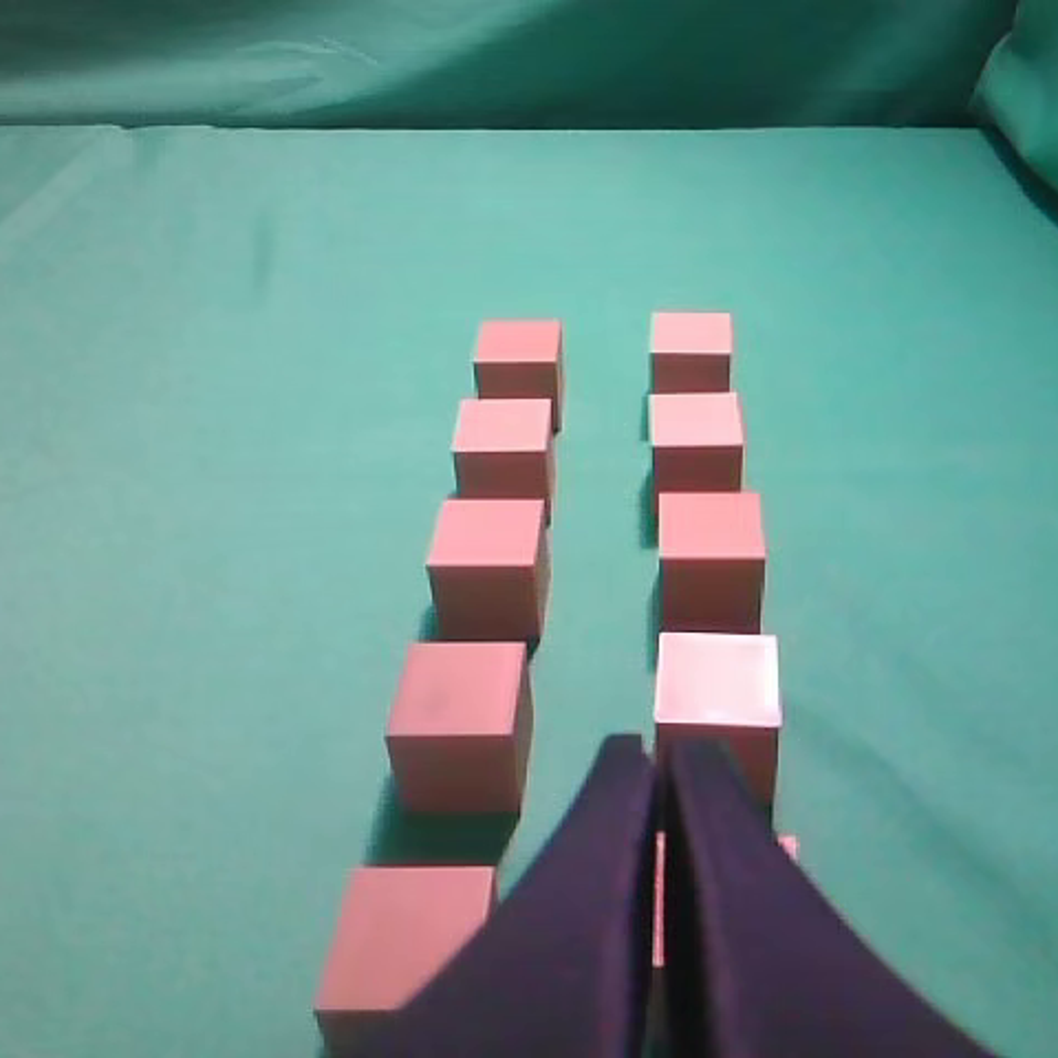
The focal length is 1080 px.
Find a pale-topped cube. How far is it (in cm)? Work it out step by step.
Position in the image: (717, 702)
Opposite edges: (654, 714), (782, 719)
Size in the image = sqrt((782 - 654)**2 + (719 - 714)**2) = 128 px
Real size ~ 3.0 cm
Depth = focal length * real size / size in the image = 1080 * 3.0 / 128 = 25.3 cm
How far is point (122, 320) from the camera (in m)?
0.46
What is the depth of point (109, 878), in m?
0.25
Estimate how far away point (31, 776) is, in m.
0.27
